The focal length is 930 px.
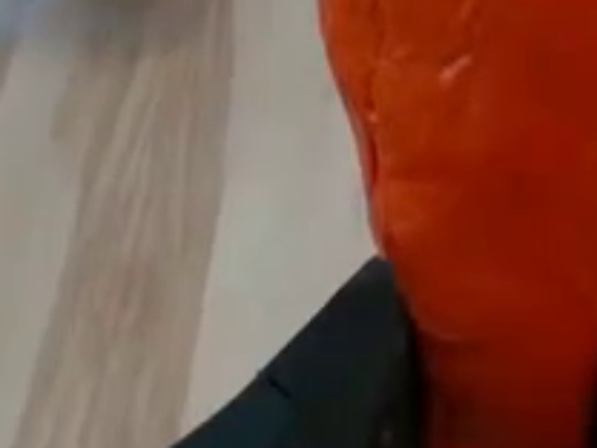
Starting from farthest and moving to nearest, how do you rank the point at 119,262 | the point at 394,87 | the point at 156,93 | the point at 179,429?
the point at 156,93
the point at 119,262
the point at 179,429
the point at 394,87

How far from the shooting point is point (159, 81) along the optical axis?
35.8 centimetres

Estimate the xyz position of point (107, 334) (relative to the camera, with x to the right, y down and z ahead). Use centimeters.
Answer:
(-5.7, 3.3, 30.0)

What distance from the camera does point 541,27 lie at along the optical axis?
71 millimetres

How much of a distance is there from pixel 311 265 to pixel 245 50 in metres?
0.102

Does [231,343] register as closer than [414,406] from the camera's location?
No

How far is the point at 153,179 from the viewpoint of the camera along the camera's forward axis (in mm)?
332

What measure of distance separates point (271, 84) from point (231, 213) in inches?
2.38

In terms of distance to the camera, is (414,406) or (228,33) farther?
(228,33)

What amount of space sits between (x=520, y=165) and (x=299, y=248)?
237 mm

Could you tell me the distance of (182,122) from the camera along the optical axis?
1.135ft

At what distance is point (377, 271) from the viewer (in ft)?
0.331

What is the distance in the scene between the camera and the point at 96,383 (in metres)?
0.290

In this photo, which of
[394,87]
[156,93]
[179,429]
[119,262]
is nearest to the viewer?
[394,87]

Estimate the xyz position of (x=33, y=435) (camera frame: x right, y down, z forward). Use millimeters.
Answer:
(-74, 59, 282)

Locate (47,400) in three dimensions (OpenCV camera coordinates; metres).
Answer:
(-0.072, 0.051, 0.288)

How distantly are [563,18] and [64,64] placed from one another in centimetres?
31.8

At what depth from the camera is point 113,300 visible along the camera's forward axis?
0.306m

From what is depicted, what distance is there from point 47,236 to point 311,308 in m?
0.092

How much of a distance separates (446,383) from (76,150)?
0.886 ft

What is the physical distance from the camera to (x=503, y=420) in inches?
3.60

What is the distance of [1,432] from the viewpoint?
0.283 m

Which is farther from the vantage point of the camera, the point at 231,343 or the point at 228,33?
the point at 228,33
